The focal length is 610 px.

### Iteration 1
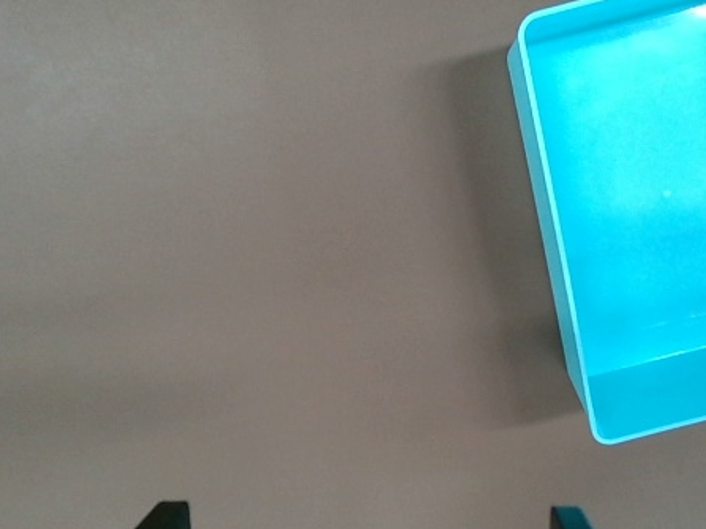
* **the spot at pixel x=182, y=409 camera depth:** 57.6 cm
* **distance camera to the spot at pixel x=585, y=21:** 44.9 cm

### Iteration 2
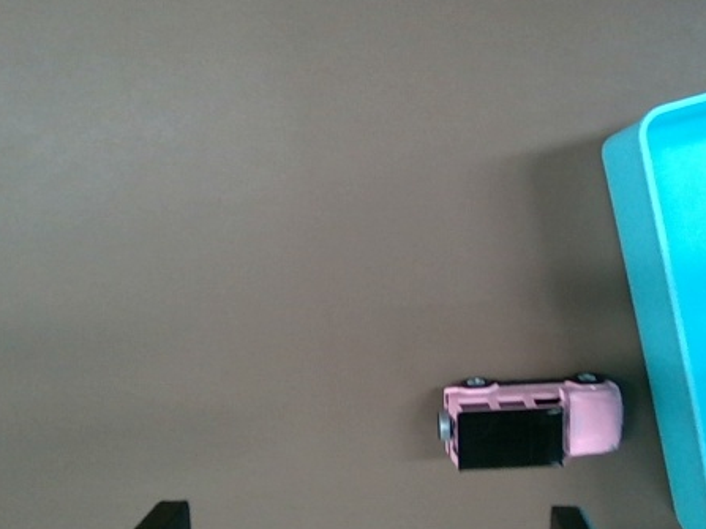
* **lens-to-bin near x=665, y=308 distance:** 34.0 cm

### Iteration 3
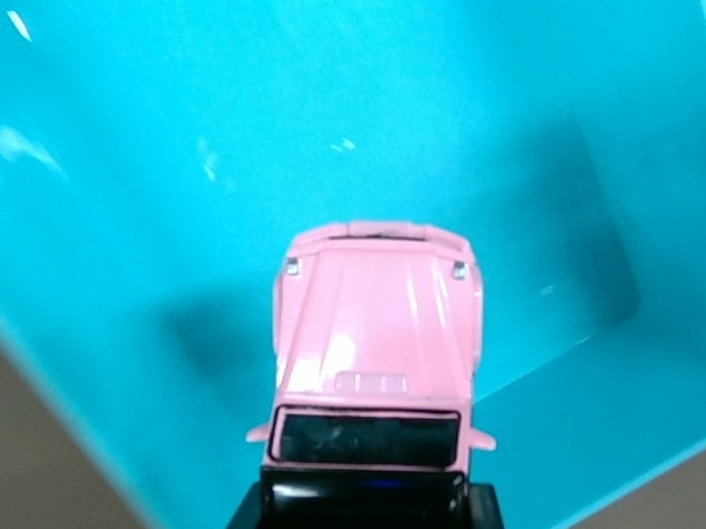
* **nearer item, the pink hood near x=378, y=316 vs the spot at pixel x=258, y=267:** the pink hood near x=378, y=316
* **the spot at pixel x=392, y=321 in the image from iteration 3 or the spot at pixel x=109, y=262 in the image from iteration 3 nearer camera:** the spot at pixel x=392, y=321 in the image from iteration 3
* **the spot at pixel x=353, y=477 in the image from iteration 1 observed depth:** 58.2 cm

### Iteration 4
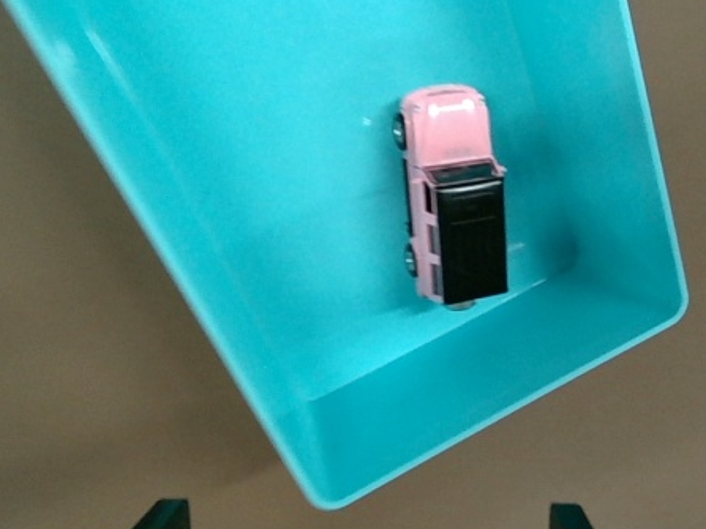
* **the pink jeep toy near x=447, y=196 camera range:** 33.9 cm
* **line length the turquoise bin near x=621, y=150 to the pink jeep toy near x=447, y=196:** 9.8 cm
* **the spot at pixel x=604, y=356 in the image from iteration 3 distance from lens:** 30.8 cm
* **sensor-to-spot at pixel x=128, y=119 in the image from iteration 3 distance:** 27.4 cm
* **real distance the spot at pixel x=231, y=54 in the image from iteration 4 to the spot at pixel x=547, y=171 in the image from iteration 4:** 20.7 cm
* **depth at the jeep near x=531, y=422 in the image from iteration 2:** 38.7 cm
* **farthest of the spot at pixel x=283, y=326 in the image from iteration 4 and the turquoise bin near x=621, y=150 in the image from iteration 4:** the spot at pixel x=283, y=326 in the image from iteration 4
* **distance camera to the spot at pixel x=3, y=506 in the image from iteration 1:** 61.0 cm
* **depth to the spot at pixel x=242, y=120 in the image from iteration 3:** 28.0 cm
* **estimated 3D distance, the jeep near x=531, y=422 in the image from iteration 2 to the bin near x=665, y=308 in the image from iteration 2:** 11.2 cm
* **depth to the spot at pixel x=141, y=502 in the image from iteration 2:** 47.0 cm
